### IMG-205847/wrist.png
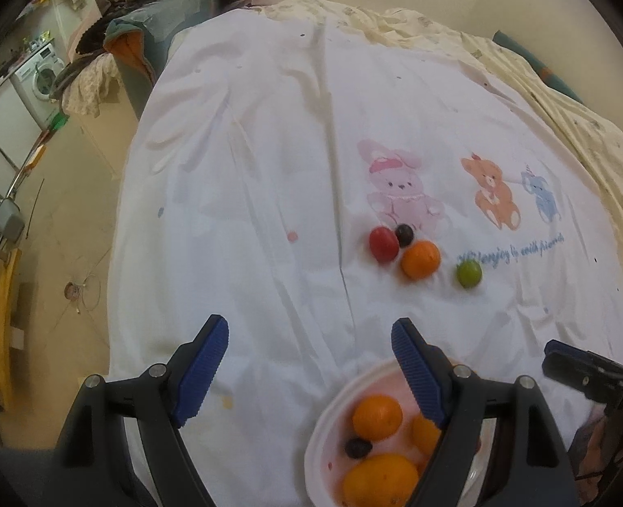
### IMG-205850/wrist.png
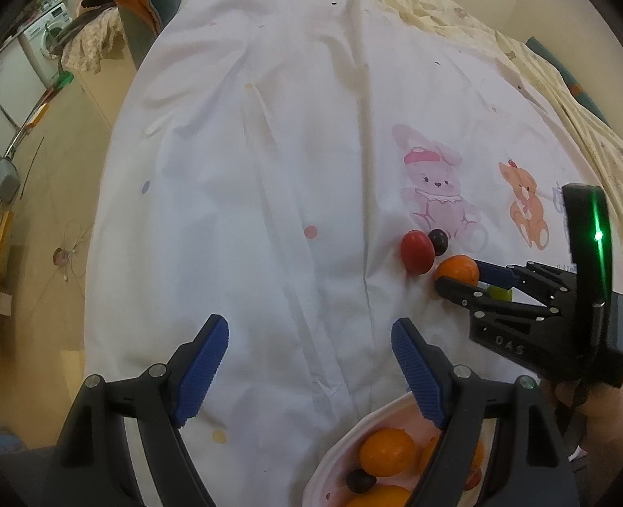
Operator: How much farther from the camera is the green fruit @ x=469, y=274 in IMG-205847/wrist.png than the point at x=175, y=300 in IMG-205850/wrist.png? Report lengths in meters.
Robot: 0.098 m
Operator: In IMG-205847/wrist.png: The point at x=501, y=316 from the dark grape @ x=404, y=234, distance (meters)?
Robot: 0.164 m
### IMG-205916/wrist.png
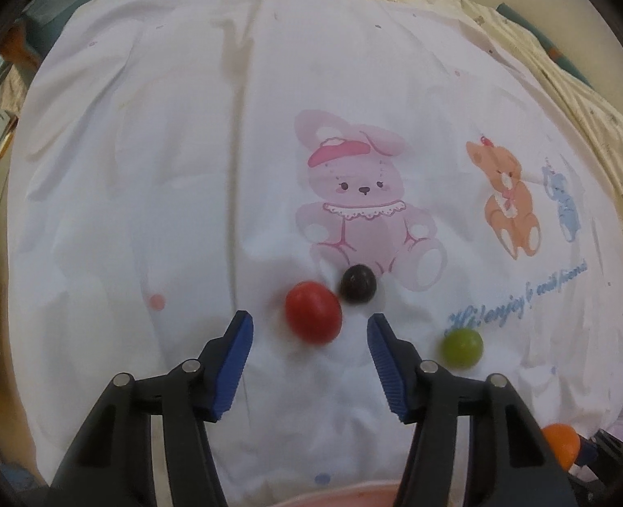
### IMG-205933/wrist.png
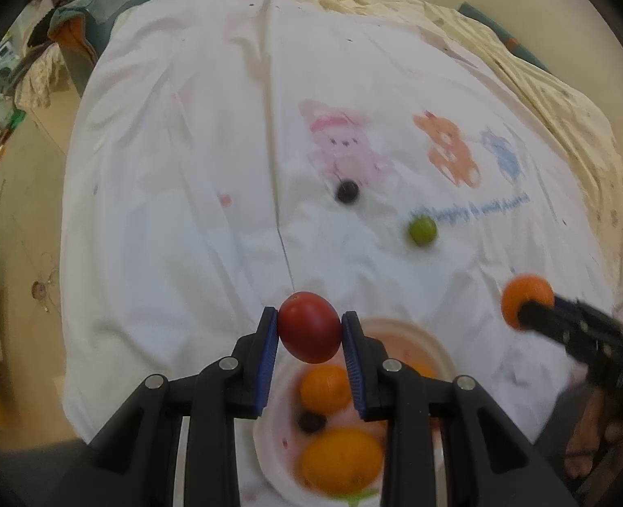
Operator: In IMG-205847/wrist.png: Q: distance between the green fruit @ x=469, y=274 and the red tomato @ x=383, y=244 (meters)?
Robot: 0.111 m
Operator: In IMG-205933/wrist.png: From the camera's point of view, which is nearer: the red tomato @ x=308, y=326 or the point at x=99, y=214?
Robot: the red tomato @ x=308, y=326
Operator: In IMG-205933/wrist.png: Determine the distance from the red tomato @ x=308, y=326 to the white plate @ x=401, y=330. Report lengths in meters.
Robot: 0.134 m
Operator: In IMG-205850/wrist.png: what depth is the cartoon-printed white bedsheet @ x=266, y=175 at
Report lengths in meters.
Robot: 0.200 m
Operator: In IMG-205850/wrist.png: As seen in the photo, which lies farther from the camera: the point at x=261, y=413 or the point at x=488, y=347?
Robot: the point at x=261, y=413
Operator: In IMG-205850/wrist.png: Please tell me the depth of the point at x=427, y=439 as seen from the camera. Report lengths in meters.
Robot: 0.162 m
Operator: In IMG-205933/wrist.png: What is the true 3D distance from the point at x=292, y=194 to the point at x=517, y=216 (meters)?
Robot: 0.353 m
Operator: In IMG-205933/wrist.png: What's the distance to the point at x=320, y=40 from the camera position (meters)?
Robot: 0.345 m
